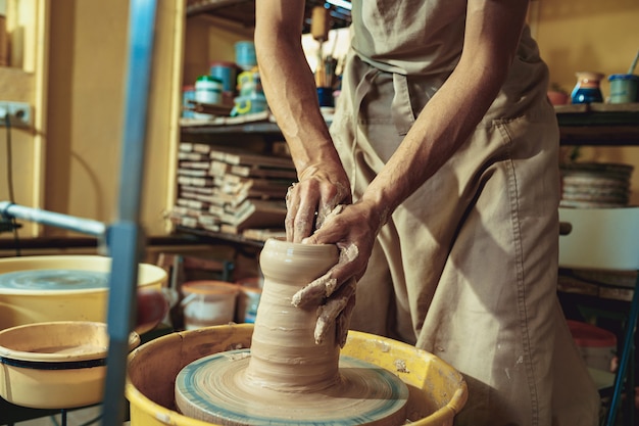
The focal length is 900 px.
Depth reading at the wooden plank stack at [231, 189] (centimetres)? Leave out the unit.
264

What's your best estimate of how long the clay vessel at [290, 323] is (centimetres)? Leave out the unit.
16

